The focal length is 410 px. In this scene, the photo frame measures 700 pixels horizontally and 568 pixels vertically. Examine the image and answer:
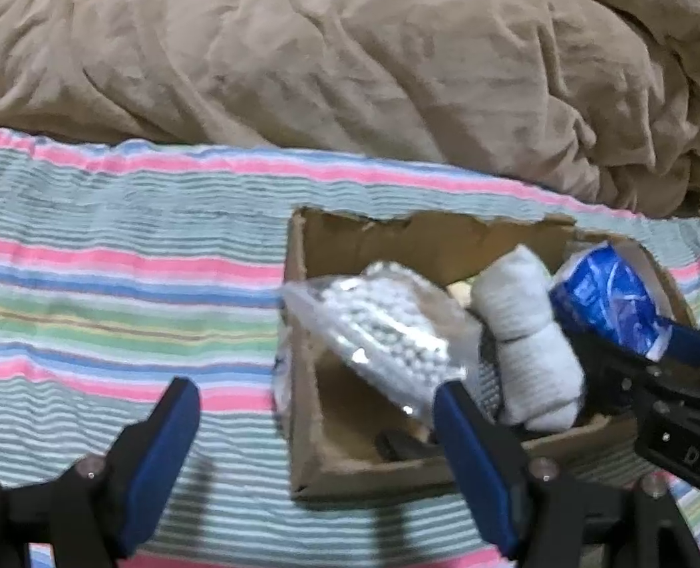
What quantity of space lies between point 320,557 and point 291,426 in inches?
2.36

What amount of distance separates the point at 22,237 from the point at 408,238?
0.243 m

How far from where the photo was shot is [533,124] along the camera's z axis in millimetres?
305

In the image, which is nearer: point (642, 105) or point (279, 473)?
point (279, 473)

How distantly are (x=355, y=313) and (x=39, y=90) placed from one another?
1.187 feet

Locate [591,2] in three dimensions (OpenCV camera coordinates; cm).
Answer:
(26.6, -29.7, 30.0)

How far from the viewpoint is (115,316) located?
20.8cm

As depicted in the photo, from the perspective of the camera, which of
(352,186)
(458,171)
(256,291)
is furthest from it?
(458,171)

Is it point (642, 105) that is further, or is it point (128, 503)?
point (642, 105)

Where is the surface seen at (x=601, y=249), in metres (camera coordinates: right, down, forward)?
(0.131, -0.018, 0.183)

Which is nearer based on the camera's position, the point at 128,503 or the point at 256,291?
the point at 128,503

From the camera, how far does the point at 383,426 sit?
188mm

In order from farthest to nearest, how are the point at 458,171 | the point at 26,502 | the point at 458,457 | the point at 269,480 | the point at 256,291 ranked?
1. the point at 458,171
2. the point at 256,291
3. the point at 269,480
4. the point at 458,457
5. the point at 26,502

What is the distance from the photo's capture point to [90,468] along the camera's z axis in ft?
0.221

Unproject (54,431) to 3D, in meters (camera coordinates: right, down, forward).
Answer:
(-0.137, 0.070, 0.145)

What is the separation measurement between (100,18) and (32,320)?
0.280 meters

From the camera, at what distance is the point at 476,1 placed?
28.2 cm

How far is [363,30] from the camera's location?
0.288 metres

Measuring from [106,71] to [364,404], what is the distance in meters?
0.335

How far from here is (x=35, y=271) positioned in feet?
0.657

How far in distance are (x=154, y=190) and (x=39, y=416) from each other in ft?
0.535

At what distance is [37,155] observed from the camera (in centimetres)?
21.8

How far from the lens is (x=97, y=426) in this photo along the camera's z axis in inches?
6.01
